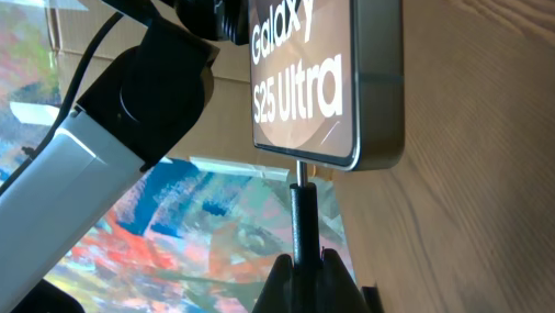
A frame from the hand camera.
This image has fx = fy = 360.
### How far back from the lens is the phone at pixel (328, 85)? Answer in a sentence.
The depth of the phone at pixel (328, 85) is 6.4 cm.

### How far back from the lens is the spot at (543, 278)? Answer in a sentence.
The depth of the spot at (543, 278) is 24.3 cm.

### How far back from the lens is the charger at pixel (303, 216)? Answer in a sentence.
The depth of the charger at pixel (303, 216) is 9.1 cm.

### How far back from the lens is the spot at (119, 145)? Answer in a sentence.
The depth of the spot at (119, 145) is 22.8 cm.

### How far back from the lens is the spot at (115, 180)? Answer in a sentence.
The depth of the spot at (115, 180) is 23.7 cm.

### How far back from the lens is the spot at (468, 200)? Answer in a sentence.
The depth of the spot at (468, 200) is 33.6 cm.

